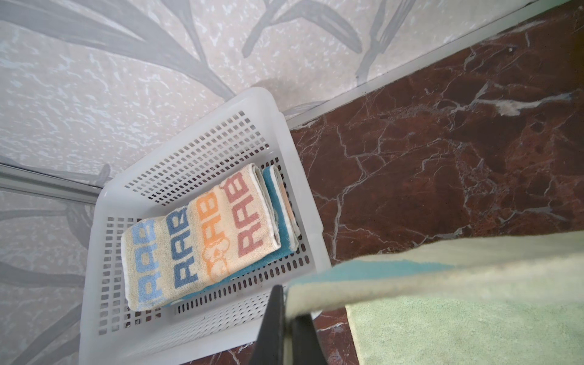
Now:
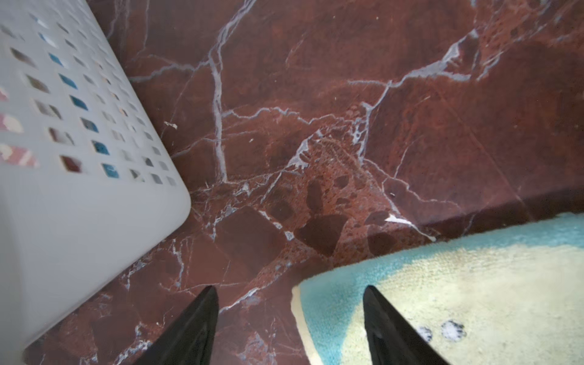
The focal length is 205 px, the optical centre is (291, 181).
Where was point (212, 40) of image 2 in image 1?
[340, 190]
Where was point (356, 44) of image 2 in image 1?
[412, 214]
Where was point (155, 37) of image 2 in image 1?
[311, 180]
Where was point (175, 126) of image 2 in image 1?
hidden
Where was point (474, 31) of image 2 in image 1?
[469, 225]
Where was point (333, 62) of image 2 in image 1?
[399, 218]
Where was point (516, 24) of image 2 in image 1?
[488, 228]
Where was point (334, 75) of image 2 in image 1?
[399, 224]
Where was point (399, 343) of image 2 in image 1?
on the gripper
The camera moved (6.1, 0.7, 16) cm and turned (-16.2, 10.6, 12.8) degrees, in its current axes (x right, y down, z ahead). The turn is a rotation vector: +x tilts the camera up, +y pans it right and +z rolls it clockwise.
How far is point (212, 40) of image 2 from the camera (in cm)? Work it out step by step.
Match in image 1: (340, 190)
Lens distortion: small, but non-square pixels can throw off triangulation
Depth by eye ≈ 13.8 cm
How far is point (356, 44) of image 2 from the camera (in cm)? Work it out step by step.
Match in image 1: (412, 214)
Lens distortion: small, but non-square pixels can throw off triangulation
Depth by eye ≈ 11.7 cm
